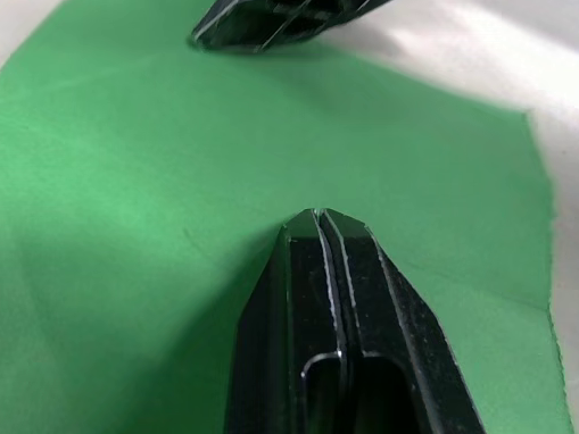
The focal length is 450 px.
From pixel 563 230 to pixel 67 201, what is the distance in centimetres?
12.1

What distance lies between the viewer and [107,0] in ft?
0.41

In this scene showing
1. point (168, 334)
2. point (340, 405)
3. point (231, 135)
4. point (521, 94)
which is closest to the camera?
point (340, 405)

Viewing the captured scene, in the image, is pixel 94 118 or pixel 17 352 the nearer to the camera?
pixel 17 352

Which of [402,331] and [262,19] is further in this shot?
[262,19]

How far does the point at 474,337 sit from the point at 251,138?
6.5 centimetres

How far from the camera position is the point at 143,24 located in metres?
0.12

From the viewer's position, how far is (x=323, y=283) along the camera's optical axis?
6.7 cm

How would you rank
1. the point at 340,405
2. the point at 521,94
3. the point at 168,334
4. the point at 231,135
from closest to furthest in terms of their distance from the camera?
the point at 340,405, the point at 168,334, the point at 231,135, the point at 521,94

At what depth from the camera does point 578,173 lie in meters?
0.14

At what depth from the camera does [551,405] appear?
0.09 metres

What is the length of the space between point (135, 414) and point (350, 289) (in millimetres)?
41

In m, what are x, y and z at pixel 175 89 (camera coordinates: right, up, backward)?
(-0.028, 0.032, -0.110)

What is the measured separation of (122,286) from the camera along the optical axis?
0.275ft

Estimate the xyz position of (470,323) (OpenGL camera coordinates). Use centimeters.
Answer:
(3.7, -2.2, -9.2)

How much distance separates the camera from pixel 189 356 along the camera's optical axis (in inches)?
3.19

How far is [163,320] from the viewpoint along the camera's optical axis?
0.273 ft

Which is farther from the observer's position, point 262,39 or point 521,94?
point 521,94

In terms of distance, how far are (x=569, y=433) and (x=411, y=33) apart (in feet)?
0.42

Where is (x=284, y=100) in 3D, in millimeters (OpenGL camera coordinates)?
(-1, 30, -115)

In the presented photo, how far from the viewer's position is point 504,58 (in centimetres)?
16.5

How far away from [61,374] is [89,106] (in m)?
0.06
